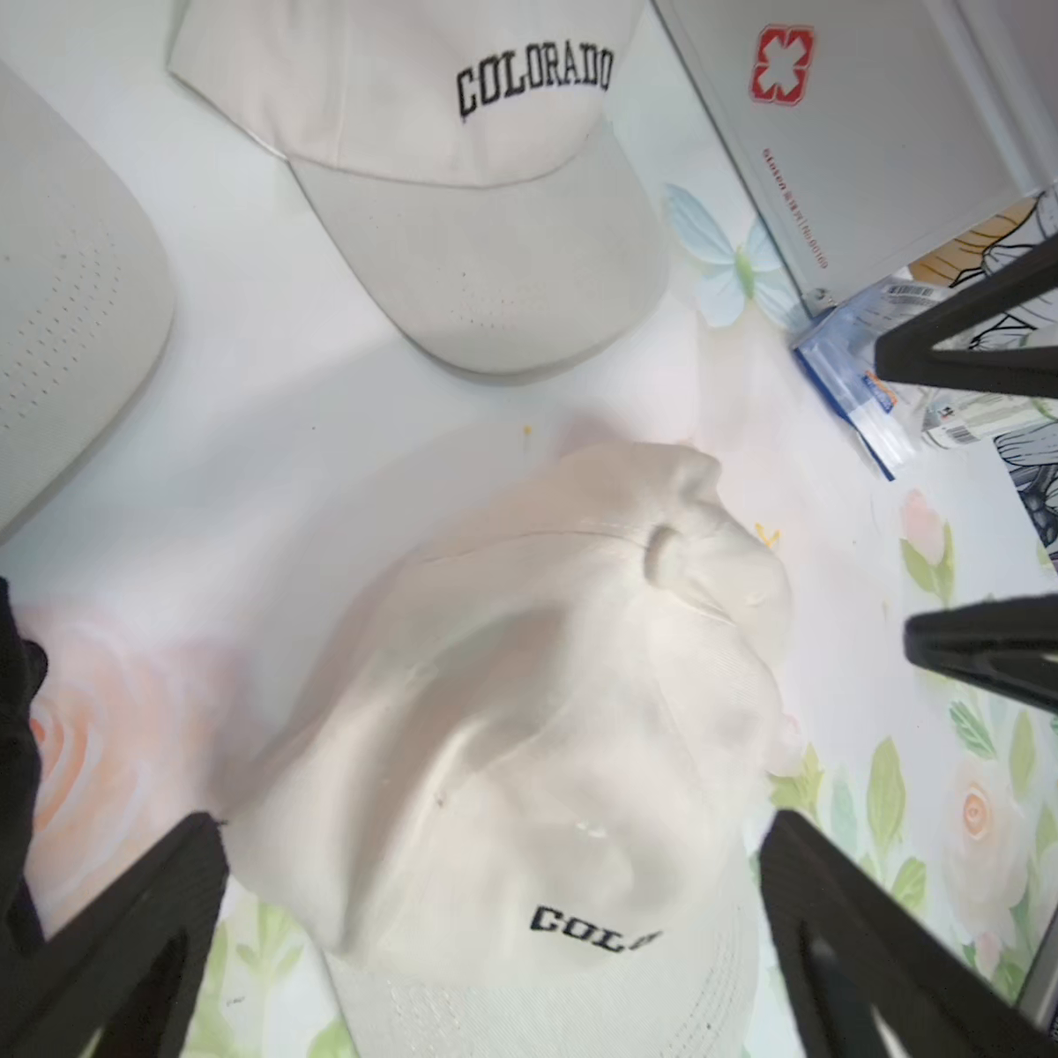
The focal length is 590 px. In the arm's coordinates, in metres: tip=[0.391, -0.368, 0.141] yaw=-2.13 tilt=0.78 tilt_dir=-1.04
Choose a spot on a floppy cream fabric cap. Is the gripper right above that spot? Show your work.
Floppy cream fabric cap: at (491, 821)
Spot straight below the gripper: (399, 772)
Error right in the picture ≈ 0.025 m
Error up in the picture ≈ -0.013 m
Picture right, in the arm's axes = (cos(yaw), sin(yaw)) = (cos(-2.13), sin(-2.13)) = (-0.531, -0.848)
Picture up, in the arm's axes = (-sin(yaw), cos(yaw)) = (0.848, -0.531)
Move = error right × picture right + error up × picture up = 0.025 × (-0.531, -0.848) + (-0.013) × (0.848, -0.531) = (-0.024, -0.014) m
Goal = tip + move = (0.391, -0.368) + (-0.024, -0.014) = (0.367, -0.382) m
Length of the move = √((-0.024)² + (-0.014)²) = 0.028 m
Lined up (within 0.02 m)? 0.028 ≥ 0.02, so no
